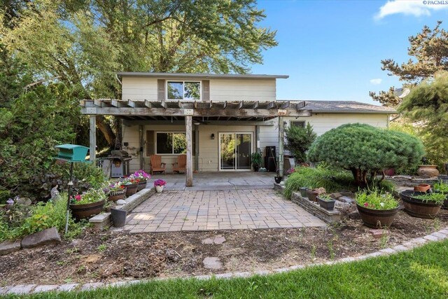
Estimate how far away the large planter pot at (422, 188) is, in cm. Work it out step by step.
Endpoints: (413, 188), (430, 188)
Physical size ~ 33.3 cm
Size in pixels = 430 - 413 = 17 px
Focal length ~ 220 px
Distance = focal length * physical size / size in pixels = 220 * 33.3 / 17 = 430.9 cm
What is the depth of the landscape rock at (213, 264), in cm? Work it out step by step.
Endpoints: (202, 263), (221, 263)
Physical size ~ 21.1 cm
Size in pixels = 221 - 202 = 19 px
Distance = focal length * physical size / size in pixels = 220 * 21.1 / 19 = 244.3 cm
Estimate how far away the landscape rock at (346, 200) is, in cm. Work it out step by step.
Endpoints: (338, 198), (354, 202)
Physical size ~ 34.2 cm
Size in pixels = sqrt((354 - 338)**2 + (202 - 198)**2) = 16 px
Distance = focal length * physical size / size in pixels = 220 * 34.2 / 16 = 470.3 cm
